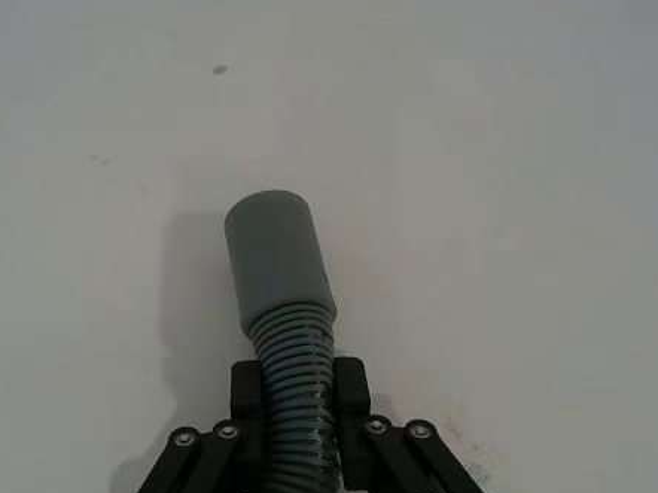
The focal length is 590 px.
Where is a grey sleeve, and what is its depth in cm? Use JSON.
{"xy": [276, 259], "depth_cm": 17.4}
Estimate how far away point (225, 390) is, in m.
0.177
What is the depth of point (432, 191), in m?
0.204
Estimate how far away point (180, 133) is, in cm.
21.4
